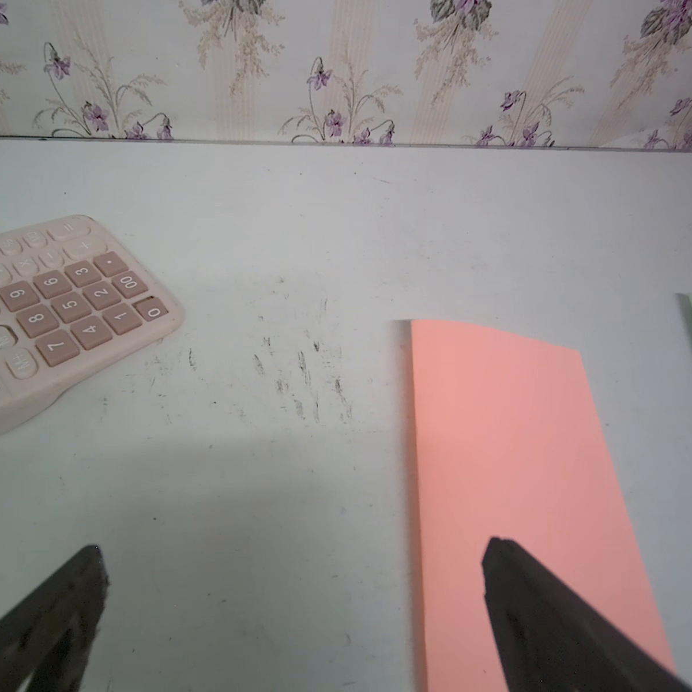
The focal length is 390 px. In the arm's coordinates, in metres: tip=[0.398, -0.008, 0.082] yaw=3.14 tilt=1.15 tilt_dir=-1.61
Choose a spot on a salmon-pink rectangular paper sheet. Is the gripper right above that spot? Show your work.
Salmon-pink rectangular paper sheet: pixel (522, 457)
Spot straight below the gripper: (285, 604)
Gap right in the picture ≈ 0.124 m
Gap up in the picture ≈ 0.062 m
Picture right, in the arm's axes = (cos(yaw), sin(yaw)) = (cos(3.14), sin(3.14)) = (-1.000, 0.002)
Picture up, in the arm's axes = (-sin(yaw), cos(yaw)) = (-0.002, -1.000)
Move = gap right * picture right + gap up * picture up = 0.124 * (-1.000, 0.002) + 0.062 * (-0.002, -1.000) = (-0.124, -0.062) m
Goal = tip + move = (0.398, -0.008) + (-0.124, -0.062) = (0.274, -0.070) m
Length of the move = sqrt((-0.124)^2 + (-0.062)^2) = 0.139 m
Lined up (within 0.02 m)? 0.139 >= 0.02, so no
